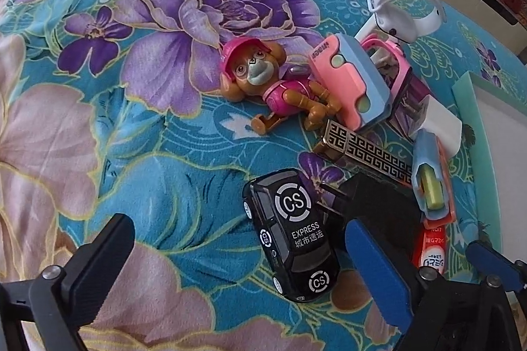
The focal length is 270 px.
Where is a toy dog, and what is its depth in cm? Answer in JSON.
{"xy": [249, 63], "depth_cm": 15.6}
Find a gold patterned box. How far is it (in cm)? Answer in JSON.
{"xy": [343, 147], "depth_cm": 15.6}
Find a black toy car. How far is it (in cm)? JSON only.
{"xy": [288, 224], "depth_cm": 11.8}
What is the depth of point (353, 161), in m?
0.156
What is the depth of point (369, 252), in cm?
8.8
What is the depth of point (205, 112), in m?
0.171
